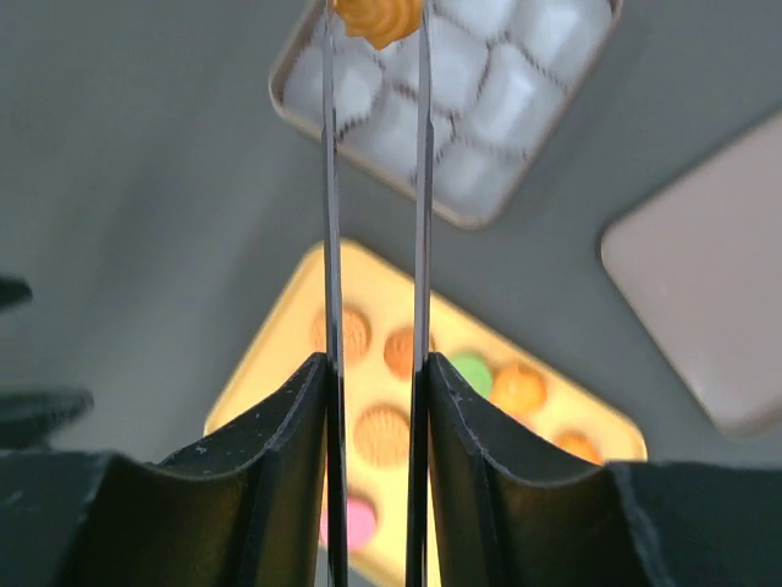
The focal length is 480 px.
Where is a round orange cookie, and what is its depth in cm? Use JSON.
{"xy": [397, 354], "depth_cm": 37.4}
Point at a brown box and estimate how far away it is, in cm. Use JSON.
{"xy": [302, 33], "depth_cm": 33.7}
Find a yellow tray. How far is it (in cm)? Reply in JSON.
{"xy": [375, 287], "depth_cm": 38.2}
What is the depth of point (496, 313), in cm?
37.5
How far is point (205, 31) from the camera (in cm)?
38.7
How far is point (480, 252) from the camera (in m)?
0.37
